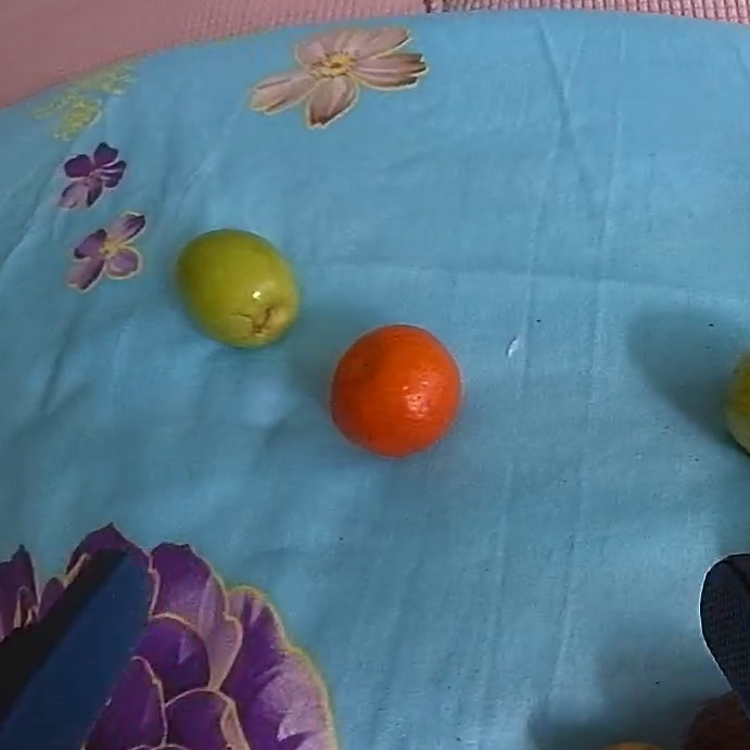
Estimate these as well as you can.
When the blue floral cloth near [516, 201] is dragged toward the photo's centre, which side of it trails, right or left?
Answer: Right.
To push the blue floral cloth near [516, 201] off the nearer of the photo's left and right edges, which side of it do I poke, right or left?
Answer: Left.
